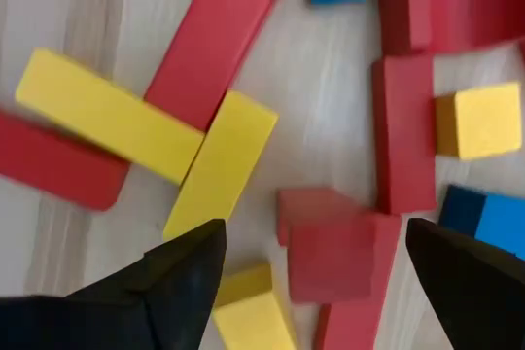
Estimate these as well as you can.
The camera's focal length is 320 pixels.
In a coordinate system for this image where y increases upward, would the long yellow block near (x=250, y=314) get a lower y value than the red block near (x=59, y=165)?
Answer: yes
To drag a cursor across this photo from the long yellow block near (x=250, y=314) to the red block near (x=59, y=165), which way would you move the mouse, left or right?
Answer: left
From the camera's view, which of the two is not the rightmost: the long yellow block near (x=250, y=314) or the red block near (x=59, y=165)?
Answer: the red block
